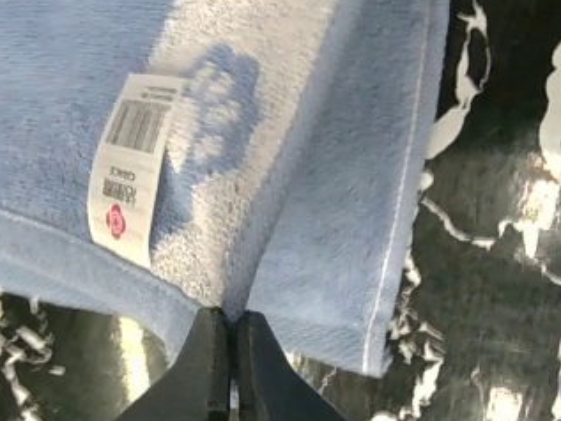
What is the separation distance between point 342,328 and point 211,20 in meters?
0.10

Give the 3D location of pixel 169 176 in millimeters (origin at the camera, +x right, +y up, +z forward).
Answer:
(-29, 9, 180)

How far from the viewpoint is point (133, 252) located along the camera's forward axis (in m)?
0.19

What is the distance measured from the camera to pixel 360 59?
0.577 feet

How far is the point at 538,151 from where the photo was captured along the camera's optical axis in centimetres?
17.5

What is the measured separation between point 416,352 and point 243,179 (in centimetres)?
8.3

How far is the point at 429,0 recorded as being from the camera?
167 mm

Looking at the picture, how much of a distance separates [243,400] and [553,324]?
12.7 cm

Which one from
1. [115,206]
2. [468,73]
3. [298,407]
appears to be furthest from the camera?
[115,206]

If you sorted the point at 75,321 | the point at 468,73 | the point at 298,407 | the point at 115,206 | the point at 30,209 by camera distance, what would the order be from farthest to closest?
the point at 75,321 > the point at 30,209 > the point at 115,206 > the point at 468,73 > the point at 298,407

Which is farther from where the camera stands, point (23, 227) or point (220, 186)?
point (23, 227)

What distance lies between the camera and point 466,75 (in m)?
0.17

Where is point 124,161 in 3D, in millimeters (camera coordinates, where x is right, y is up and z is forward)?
(-43, 13, 188)

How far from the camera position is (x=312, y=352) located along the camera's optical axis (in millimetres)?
220

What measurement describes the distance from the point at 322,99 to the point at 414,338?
8.2 centimetres

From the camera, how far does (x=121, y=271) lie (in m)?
0.20

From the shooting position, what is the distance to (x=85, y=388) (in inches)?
10.92

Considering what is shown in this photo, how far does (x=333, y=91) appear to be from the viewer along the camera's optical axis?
0.18m

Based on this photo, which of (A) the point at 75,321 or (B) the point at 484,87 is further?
(A) the point at 75,321

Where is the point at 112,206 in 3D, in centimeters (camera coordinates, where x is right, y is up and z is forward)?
(-4.7, 0.1, 19.3)

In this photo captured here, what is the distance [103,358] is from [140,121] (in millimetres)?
118

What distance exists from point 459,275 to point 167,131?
0.09 m

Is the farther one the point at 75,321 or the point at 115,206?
the point at 75,321
